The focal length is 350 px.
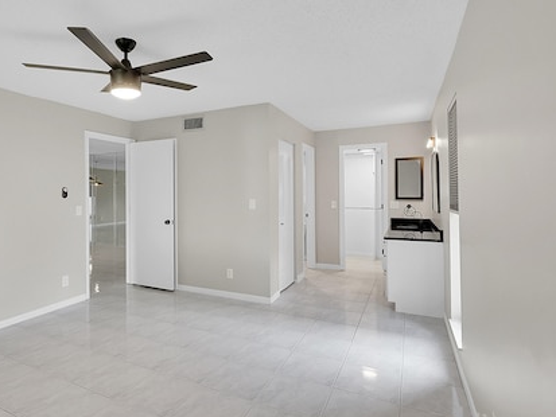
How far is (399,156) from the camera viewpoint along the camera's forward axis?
20.1ft

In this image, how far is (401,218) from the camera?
588 centimetres

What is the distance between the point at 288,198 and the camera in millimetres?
5287

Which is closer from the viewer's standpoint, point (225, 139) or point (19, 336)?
point (19, 336)

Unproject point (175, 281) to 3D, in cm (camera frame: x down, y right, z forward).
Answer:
(104, -148, 484)

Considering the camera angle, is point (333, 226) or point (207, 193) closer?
point (207, 193)

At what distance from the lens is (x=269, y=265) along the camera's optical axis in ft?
14.5

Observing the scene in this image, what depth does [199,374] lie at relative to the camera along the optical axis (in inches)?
106

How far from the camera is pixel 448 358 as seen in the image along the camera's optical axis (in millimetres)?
3271

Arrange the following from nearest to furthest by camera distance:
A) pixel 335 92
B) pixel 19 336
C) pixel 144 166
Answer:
pixel 19 336
pixel 335 92
pixel 144 166

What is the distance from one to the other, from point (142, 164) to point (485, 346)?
14.6ft

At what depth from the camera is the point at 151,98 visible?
3876 millimetres

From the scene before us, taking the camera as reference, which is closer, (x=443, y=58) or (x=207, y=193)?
(x=443, y=58)

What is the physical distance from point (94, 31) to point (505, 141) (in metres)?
2.43

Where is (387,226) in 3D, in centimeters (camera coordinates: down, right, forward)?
(29, 177, 634)

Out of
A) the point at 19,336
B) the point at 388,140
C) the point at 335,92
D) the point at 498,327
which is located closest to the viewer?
the point at 498,327

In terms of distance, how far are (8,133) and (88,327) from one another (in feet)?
7.39

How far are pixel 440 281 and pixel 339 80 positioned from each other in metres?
2.47

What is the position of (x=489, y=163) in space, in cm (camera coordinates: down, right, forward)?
(-22, 96, 181)

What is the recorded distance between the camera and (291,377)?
9.05 ft

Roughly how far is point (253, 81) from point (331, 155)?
3269 mm

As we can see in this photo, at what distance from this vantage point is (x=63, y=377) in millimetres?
2502

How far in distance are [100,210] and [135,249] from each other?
3.33 meters
